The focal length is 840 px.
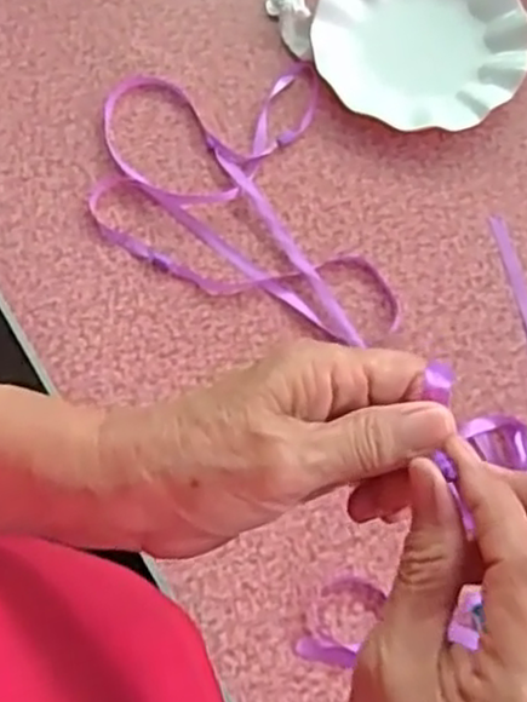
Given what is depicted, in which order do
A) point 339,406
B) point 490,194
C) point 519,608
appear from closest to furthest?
1. point 519,608
2. point 339,406
3. point 490,194

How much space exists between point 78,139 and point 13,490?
45.6 cm

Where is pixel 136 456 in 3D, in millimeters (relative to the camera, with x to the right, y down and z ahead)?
(-42, 33, 303)

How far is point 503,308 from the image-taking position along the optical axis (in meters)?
0.635

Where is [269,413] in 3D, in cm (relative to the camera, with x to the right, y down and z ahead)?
(0.3, 1.9, 29.9)

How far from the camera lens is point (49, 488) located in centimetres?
31.3

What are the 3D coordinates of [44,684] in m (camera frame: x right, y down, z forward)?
(-0.072, 0.108, 0.316)

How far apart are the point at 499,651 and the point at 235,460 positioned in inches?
3.87

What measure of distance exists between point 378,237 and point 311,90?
0.146 meters

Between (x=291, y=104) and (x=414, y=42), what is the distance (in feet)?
0.395

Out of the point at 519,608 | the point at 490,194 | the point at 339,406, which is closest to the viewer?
the point at 519,608

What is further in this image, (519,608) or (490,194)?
(490,194)

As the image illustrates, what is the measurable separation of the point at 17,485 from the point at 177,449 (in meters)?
0.061

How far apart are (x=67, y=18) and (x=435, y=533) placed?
0.620m

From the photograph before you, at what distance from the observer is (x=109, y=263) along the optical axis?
26.51 inches

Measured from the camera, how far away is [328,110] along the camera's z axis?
684 millimetres

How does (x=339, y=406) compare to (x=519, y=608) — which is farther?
(x=339, y=406)

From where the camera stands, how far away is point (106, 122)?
70.7 centimetres

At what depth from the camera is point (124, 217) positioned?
68.2 cm

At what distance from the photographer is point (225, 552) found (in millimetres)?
611

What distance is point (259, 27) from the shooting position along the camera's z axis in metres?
0.715

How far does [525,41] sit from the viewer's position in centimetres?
66.2
